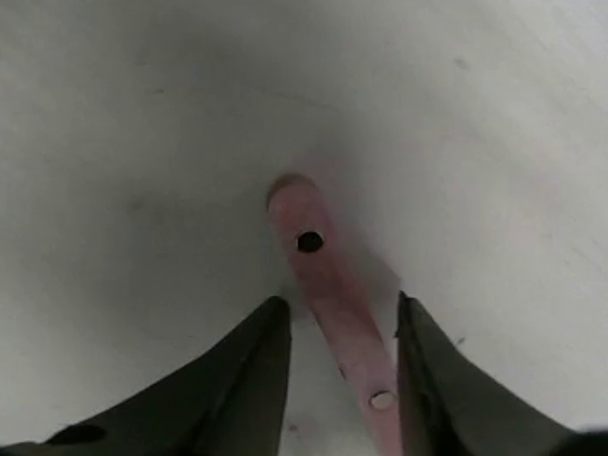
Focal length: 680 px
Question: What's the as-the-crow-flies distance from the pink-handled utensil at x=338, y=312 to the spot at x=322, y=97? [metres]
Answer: 0.05m

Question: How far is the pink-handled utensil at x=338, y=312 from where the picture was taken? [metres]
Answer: 0.15m

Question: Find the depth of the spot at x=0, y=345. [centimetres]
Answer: 15cm

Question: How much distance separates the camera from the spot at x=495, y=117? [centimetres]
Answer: 13cm

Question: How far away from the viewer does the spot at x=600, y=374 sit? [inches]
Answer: 7in

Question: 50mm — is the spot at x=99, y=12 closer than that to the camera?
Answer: no

